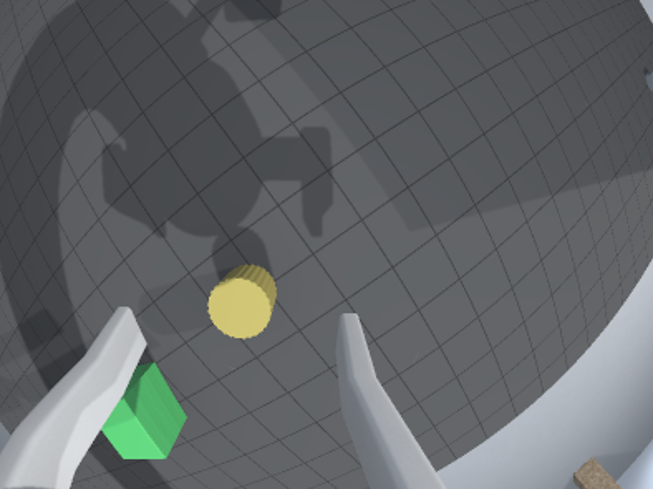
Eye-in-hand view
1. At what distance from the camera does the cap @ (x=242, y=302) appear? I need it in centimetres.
It's roughly 13.1 cm from the lens.
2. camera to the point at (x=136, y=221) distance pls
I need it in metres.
The depth is 0.151 m.
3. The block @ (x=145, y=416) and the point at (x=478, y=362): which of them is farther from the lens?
I think the point at (x=478, y=362).
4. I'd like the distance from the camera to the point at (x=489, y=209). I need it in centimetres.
About 16.7 cm.
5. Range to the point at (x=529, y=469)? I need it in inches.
The point at (x=529, y=469) sits about 44.5 in away.
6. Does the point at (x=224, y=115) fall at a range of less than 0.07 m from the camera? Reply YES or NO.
NO
